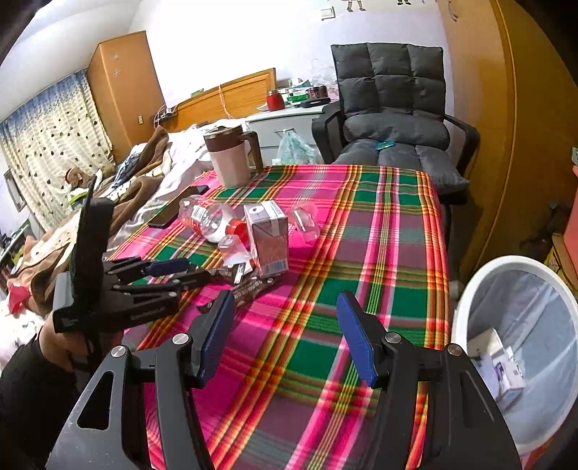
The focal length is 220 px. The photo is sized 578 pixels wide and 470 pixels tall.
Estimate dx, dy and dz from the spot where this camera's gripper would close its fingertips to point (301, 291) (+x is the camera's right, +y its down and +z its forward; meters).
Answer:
(0.018, 0.018, 0.102)

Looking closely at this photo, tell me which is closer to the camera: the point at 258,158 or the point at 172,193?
the point at 258,158

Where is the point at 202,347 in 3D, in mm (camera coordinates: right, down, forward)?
(-30, 40, 72)

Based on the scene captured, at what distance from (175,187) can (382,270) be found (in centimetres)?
82.1

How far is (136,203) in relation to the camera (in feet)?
2.276

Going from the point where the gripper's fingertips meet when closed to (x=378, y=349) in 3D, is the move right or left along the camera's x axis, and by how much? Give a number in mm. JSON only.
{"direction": "right", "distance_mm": 34}

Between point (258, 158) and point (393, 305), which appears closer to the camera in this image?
point (393, 305)

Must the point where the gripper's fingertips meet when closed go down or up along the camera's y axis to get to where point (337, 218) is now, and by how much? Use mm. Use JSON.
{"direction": "up", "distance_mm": 67}

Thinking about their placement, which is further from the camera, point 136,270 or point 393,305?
point 136,270

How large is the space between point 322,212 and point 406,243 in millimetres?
136

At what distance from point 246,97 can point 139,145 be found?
114.2cm

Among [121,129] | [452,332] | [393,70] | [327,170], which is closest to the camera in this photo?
[452,332]

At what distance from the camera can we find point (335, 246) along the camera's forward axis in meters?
0.272

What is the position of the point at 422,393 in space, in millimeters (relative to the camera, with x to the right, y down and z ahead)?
(110, 121, 117)

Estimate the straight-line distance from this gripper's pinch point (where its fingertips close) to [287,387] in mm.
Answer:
89

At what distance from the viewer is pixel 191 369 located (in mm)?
64

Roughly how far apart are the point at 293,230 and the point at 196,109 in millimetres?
1770

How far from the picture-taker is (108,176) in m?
1.869

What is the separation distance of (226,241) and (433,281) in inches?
9.50

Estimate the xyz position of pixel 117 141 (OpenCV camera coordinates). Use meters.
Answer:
(-1.787, -1.054, 1.730)

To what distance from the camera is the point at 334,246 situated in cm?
27.2

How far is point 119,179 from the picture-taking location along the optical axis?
3.624ft

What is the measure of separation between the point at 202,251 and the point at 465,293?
348 millimetres

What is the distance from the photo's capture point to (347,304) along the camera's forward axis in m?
0.102

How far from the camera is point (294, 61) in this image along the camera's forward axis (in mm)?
1036

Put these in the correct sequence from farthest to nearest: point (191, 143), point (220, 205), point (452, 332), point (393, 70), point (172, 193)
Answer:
point (191, 143) → point (172, 193) → point (393, 70) → point (220, 205) → point (452, 332)

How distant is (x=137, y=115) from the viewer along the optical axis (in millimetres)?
1590
